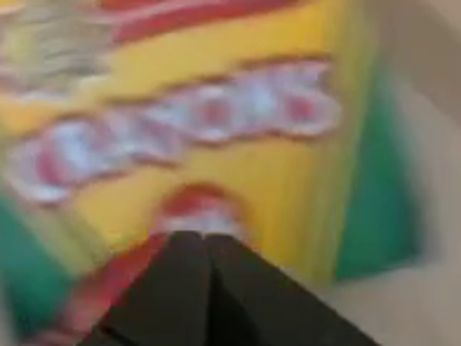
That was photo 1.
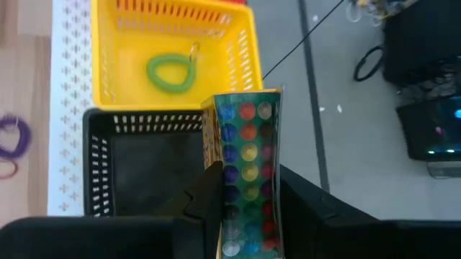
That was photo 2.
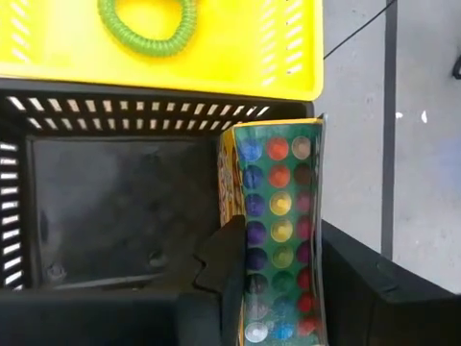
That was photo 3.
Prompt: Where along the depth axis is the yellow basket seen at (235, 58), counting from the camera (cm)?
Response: 19.9 centimeters, roughly.

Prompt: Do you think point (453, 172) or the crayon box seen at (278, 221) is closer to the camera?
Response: The closer one is the crayon box seen at (278, 221).

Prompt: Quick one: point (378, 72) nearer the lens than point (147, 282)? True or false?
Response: false

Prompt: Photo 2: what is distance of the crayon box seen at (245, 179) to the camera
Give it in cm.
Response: Close to 9.0 centimeters.

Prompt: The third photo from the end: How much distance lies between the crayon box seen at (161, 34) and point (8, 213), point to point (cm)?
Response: That's roughly 3.9 centimeters.

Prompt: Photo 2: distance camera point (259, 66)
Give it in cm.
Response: 24.2 centimeters from the camera.

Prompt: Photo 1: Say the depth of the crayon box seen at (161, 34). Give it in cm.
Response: About 12.3 centimeters from the camera.

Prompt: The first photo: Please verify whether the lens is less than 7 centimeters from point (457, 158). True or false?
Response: false

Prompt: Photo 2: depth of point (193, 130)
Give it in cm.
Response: Roughly 25.3 centimeters from the viewpoint.

